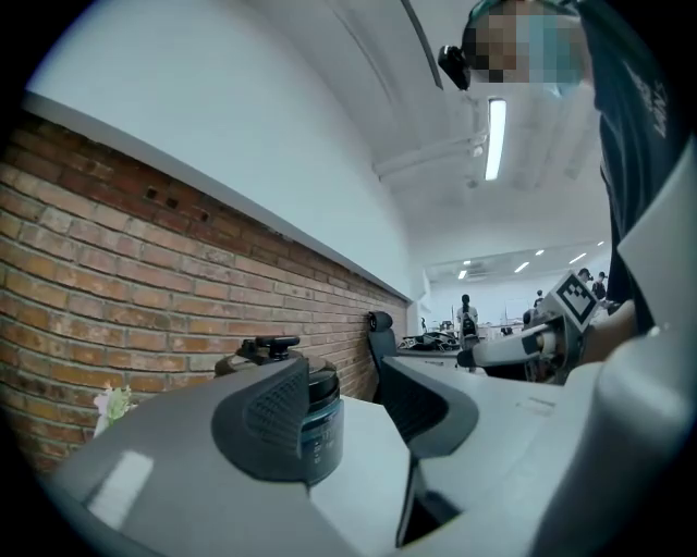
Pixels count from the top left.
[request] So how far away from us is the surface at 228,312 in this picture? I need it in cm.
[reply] 48.0 cm
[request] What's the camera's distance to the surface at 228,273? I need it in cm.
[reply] 49.6 cm
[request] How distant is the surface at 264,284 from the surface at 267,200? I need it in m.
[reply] 0.320 m
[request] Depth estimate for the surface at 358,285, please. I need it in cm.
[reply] 132.6 cm
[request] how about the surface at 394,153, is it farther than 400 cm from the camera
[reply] Nope
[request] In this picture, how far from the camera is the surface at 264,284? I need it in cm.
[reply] 61.7 cm
